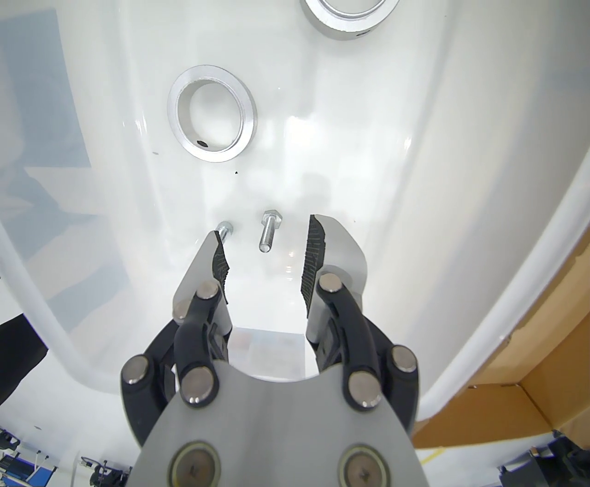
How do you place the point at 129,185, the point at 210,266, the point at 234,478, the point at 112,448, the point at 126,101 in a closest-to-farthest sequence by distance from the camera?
the point at 234,478 → the point at 210,266 → the point at 126,101 → the point at 129,185 → the point at 112,448

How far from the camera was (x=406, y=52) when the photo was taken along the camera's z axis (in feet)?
0.362

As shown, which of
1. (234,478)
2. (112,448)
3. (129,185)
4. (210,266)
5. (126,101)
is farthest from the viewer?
(112,448)

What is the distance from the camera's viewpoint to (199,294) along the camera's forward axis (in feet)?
0.280

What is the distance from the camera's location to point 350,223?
0.538 feet

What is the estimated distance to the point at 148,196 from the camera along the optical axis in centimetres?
16.4

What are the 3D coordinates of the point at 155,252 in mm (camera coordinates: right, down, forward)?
(-108, 12, 190)

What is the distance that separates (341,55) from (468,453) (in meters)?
3.744

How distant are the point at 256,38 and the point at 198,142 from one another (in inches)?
2.58

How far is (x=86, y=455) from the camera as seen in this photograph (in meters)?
2.849

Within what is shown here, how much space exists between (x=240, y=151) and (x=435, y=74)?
120mm

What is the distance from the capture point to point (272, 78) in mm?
122

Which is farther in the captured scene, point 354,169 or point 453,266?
point 453,266

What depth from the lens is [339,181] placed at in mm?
149

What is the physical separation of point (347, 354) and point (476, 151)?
0.154 metres

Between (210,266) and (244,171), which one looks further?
(244,171)

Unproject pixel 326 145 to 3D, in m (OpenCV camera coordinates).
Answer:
(0.028, -0.058, 0.138)

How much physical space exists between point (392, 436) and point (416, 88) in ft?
0.517

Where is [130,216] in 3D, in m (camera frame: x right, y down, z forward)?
(-0.118, -0.017, 0.174)

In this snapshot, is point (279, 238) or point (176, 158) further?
point (279, 238)

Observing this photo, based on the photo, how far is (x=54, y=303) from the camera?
98 millimetres

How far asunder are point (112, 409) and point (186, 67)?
8.661 feet

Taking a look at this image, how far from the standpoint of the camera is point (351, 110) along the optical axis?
0.127m
